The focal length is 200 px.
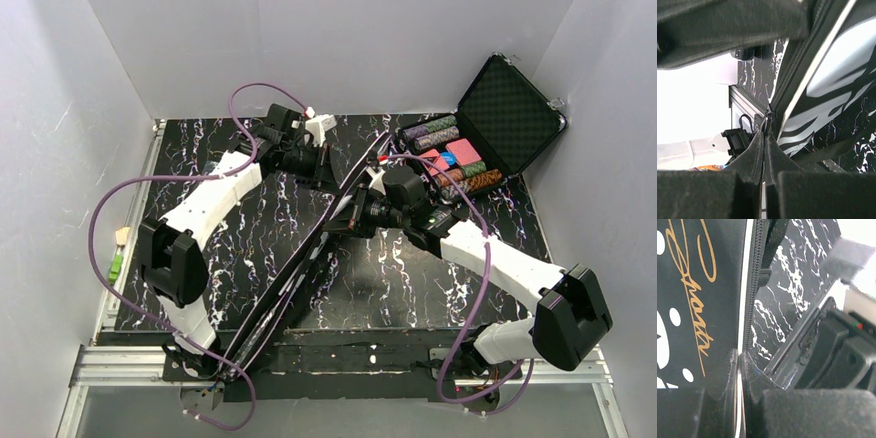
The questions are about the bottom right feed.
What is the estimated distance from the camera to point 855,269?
115mm

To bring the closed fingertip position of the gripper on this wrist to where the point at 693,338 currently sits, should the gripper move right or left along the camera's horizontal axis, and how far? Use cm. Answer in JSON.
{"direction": "left", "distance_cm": 4.6}

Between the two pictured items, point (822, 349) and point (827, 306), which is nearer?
point (822, 349)

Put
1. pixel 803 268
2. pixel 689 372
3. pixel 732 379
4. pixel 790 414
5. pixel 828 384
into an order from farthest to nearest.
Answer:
pixel 803 268
pixel 689 372
pixel 828 384
pixel 732 379
pixel 790 414

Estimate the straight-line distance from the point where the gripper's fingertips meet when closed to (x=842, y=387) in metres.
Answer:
0.08

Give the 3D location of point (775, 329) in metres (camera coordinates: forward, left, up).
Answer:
(0.476, -0.021, -0.002)

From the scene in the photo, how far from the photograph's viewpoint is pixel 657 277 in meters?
0.18

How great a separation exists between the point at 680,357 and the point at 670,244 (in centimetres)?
11.1

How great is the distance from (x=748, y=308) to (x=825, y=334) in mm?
74

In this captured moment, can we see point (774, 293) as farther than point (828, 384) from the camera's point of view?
Yes

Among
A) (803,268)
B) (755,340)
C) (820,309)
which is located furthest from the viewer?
(820,309)

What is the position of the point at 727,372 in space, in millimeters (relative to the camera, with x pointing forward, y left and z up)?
(95, 19, -22)

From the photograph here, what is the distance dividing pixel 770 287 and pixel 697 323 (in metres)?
0.30

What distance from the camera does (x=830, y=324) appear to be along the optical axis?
0.526 feet

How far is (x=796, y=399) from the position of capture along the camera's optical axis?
3.4 cm

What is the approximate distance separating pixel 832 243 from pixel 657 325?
1.808 feet

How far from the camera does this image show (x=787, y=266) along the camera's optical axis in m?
0.48

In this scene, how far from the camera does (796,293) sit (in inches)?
20.17

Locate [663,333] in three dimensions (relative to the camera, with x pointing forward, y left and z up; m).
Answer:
(0.208, 0.115, -0.005)

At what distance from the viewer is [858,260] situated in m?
0.12

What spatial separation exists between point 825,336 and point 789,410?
13.6cm

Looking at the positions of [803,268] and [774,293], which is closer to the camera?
[774,293]

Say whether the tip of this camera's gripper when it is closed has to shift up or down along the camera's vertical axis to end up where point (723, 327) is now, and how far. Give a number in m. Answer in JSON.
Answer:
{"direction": "up", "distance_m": 0.020}

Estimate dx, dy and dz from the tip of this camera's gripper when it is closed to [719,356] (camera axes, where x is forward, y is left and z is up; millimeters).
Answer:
(9, 17, -4)

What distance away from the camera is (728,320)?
0.14 meters

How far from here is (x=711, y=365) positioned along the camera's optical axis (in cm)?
16.9

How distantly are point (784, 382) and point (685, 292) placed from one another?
0.42 metres
